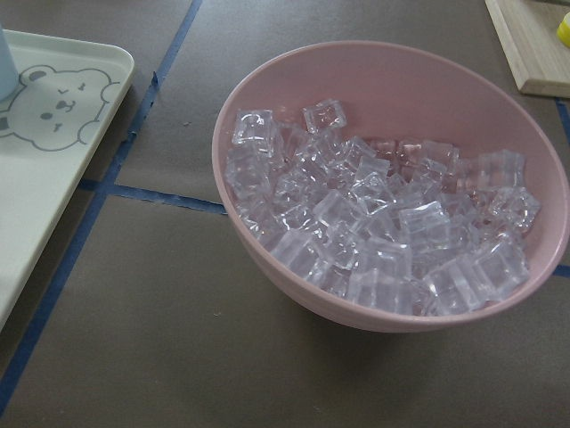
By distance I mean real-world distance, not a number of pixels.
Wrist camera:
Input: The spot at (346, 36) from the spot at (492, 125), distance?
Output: 9.4 inches
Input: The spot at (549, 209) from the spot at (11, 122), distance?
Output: 15.8 inches
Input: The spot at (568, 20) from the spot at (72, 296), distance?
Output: 22.1 inches
